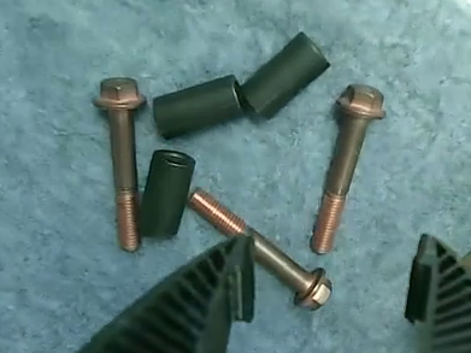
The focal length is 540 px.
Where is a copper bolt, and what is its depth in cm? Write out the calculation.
Location: (311, 287)
Opposite edges: (203, 189), (325, 300)
Apparent size = √((325 - 203)² + (300 - 189)²) = 165 px
Physical size ≈ 7.3 cm
Distance = focal length × physical size / apparent size = 540 × 7.3 / 165 = 23.9 cm
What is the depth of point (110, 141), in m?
0.230
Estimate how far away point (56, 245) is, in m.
0.242
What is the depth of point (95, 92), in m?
0.225
